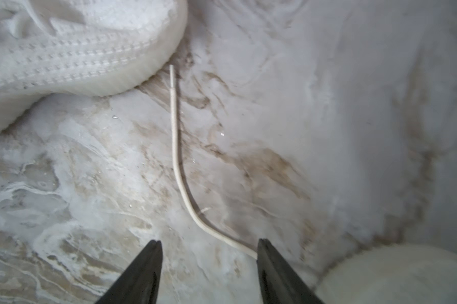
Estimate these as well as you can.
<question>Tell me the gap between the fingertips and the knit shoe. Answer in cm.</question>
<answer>14.1</answer>
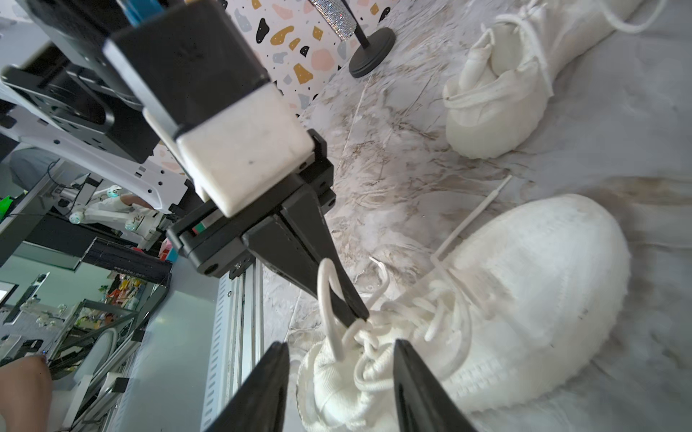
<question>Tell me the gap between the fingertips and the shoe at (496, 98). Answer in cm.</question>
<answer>20.9</answer>
